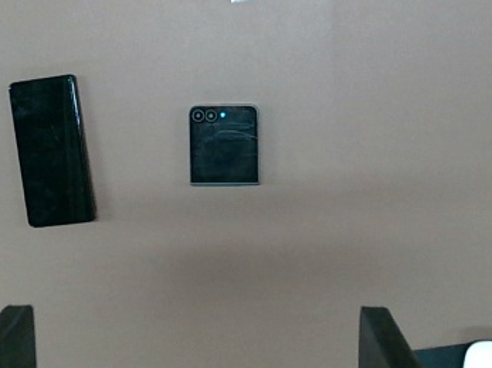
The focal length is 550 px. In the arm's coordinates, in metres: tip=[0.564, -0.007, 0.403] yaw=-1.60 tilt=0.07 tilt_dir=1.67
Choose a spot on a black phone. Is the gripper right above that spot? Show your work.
Black phone: pixel (224, 143)
Spot straight below the gripper: (250, 134)
Offset right in the picture ≈ -0.026 m
Offset up in the picture ≈ -0.009 m
Picture right, in the arm's axes = (cos(yaw), sin(yaw)) = (cos(-1.60), sin(-1.60)) = (-0.029, -1.000)
Picture up, in the arm's axes = (-sin(yaw), cos(yaw)) = (1.000, -0.029)
Move = offset right * picture right + offset up * picture up = -0.026 * (-0.029, -1.000) + (-0.009) * (1.000, -0.029) = (-0.008, 0.026) m
Target = tip + move = (0.564, -0.007) + (-0.008, 0.026) = (0.556, 0.019) m
Length of the move = sqrt((-0.008)^2 + 0.026^2) = 0.027 m
Lined up (within 0.02 m)? 0.027 >= 0.02, so no
